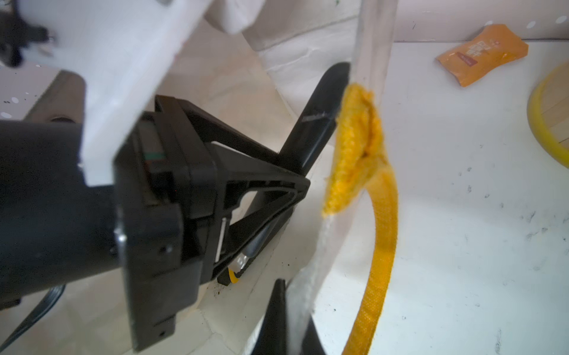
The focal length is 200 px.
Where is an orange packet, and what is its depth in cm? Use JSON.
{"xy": [496, 47], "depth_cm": 28.0}
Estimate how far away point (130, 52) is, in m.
0.048
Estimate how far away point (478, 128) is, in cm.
26.6
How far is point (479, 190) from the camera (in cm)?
24.4
